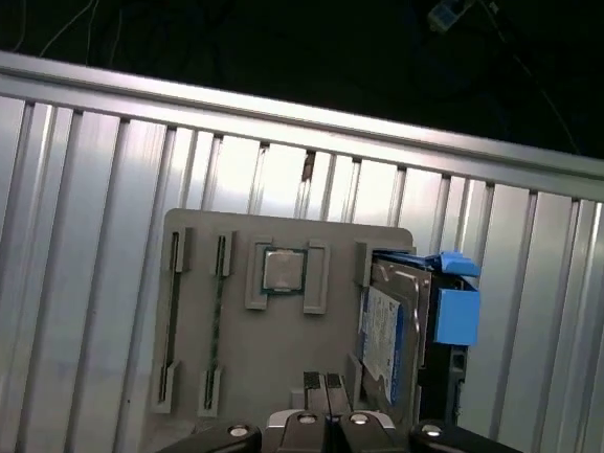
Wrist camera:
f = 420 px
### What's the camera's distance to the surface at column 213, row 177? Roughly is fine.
Approximately 0.35m

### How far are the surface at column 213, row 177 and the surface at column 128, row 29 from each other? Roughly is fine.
Approximately 1.09m

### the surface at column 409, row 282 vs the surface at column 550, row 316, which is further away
The surface at column 550, row 316

